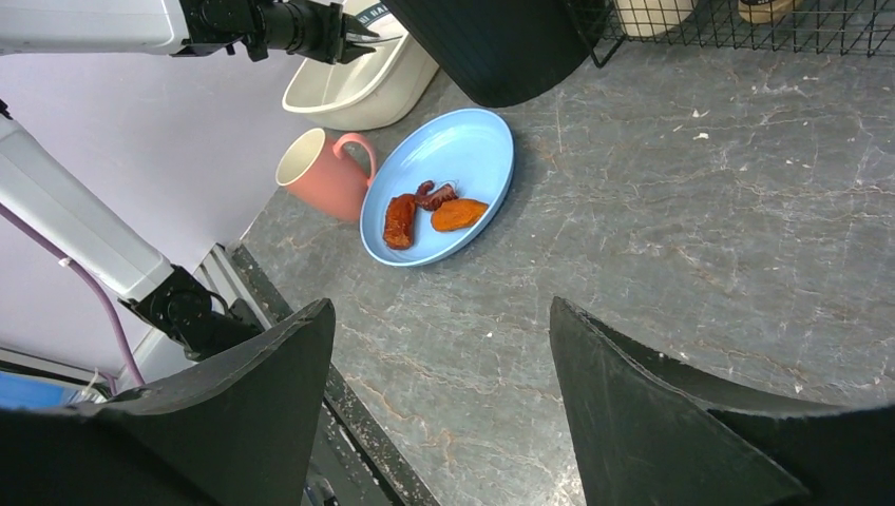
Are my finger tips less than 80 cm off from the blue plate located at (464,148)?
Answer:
Yes.
